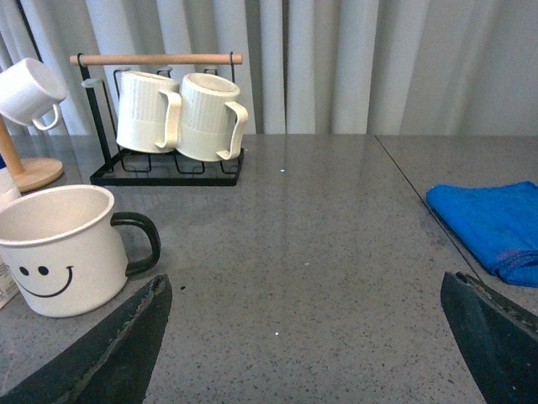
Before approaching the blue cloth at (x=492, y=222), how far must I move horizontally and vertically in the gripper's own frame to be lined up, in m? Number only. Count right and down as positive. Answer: (0.244, 0.135)
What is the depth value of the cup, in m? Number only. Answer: 0.248
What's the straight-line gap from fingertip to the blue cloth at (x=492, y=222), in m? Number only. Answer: 0.369
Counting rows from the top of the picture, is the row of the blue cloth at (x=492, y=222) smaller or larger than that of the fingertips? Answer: smaller
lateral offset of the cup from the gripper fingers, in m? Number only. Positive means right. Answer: -0.166
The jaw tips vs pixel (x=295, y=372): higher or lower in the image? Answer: higher
